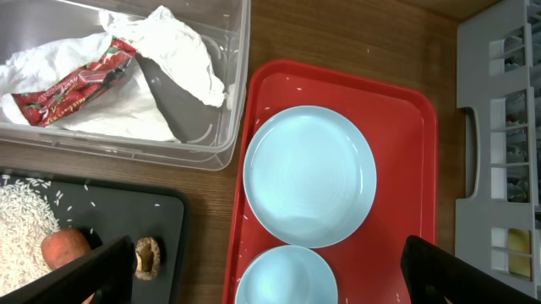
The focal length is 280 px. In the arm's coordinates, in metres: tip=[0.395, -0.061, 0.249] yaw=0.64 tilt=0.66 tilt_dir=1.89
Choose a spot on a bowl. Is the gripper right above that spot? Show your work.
Bowl: at (288, 277)
Where the gripper would land: (220, 211)
Error right in the image ≈ 0.086 m
Error up in the image ≈ -0.080 m
Image right, in the arm's axes = (cos(yaw), sin(yaw)) = (cos(0.64), sin(0.64)) = (0.802, 0.597)
Image up, in the arm's axes = (-sin(yaw), cos(yaw)) = (-0.597, 0.802)
Move = error right · image right + error up · image up = 0.086 · (0.802, 0.597) + (-0.080) · (-0.597, 0.802) = (0.117, -0.013) m
Goal = tip + move = (0.395, -0.061) + (0.117, -0.013) = (0.512, -0.074) m
Distance to move = √(0.117² + (-0.013)²) = 0.118 m
Lined up (within 0.02 m)? 0.118 ≥ 0.02, so no
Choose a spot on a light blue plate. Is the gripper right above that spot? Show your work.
Light blue plate: at (310, 180)
Where the gripper would land: (220, 211)
Error right in the image ≈ 0.119 m
Error up in the image ≈ 0.042 m
Image right, in the arm's axes = (cos(yaw), sin(yaw)) = (cos(0.64), sin(0.64)) = (0.802, 0.597)
Image up, in the arm's axes = (-sin(yaw), cos(yaw)) = (-0.597, 0.802)
Move = error right · image right + error up · image up = 0.119 · (0.802, 0.597) + 0.042 · (-0.597, 0.802) = (0.070, 0.105) m
Goal = tip + move = (0.395, -0.061) + (0.070, 0.105) = (0.465, 0.044) m
Distance to move = √(0.070² + 0.105²) = 0.126 m
Lined up (within 0.02 m)? 0.126 ≥ 0.02, so no
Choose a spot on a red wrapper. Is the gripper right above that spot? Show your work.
Red wrapper: at (46, 105)
Where the gripper would land: (220, 211)
Error right in the image ≈ -0.184 m
Error up in the image ≈ 0.108 m
Image right, in the arm's axes = (cos(yaw), sin(yaw)) = (cos(0.64), sin(0.64)) = (0.802, 0.597)
Image up, in the arm's axes = (-sin(yaw), cos(yaw)) = (-0.597, 0.802)
Move = error right · image right + error up · image up = -0.184 · (0.802, 0.597) + 0.108 · (-0.597, 0.802) = (-0.212, -0.023) m
Goal = tip + move = (0.395, -0.061) + (-0.212, -0.023) = (0.183, -0.084) m
Distance to move = √((-0.212)² + (-0.023)²) = 0.213 m
Lined up (within 0.02 m)? 0.213 ≥ 0.02, so no
